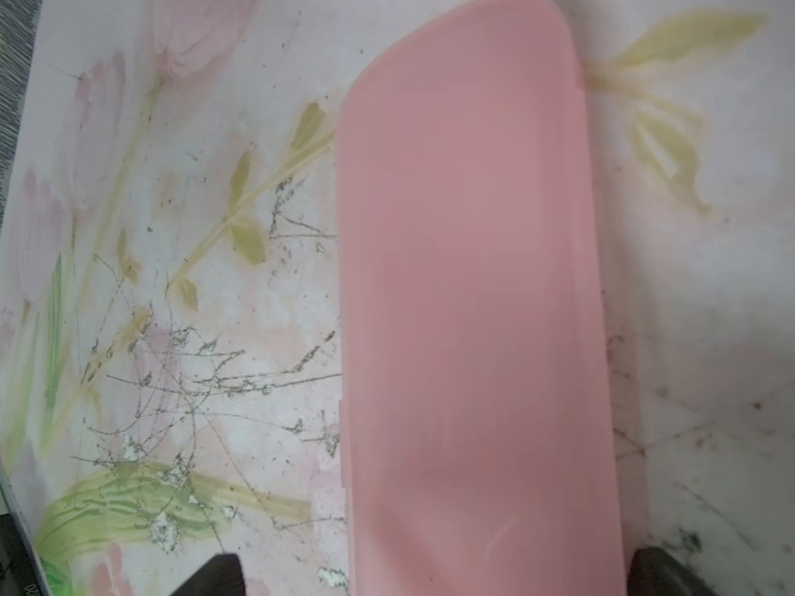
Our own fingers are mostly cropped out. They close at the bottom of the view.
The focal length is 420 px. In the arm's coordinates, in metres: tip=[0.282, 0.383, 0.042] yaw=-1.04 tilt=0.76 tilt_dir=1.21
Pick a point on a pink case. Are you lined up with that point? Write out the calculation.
Pink case: pixel (488, 593)
Spot straight below the gripper: (455, 556)
Offset right in the image ≈ 0.009 m
Offset up in the image ≈ -0.006 m
Image right, in the arm's axes = (cos(yaw), sin(yaw)) = (cos(-1.04), sin(-1.04)) = (0.506, -0.862)
Image up, in the arm's axes = (-sin(yaw), cos(yaw)) = (0.862, 0.506)
Move = offset right · image right + offset up · image up = 0.009 · (0.506, -0.862) + (-0.006) · (0.862, 0.506) = (-0.001, -0.011) m
Goal = tip + move = (0.282, 0.383) + (-0.001, -0.011) = (0.281, 0.372) m
Distance to move = √((-0.001)² + (-0.011)²) = 0.011 m
Lined up (within 0.02 m)? 0.011 < 0.02, so yes
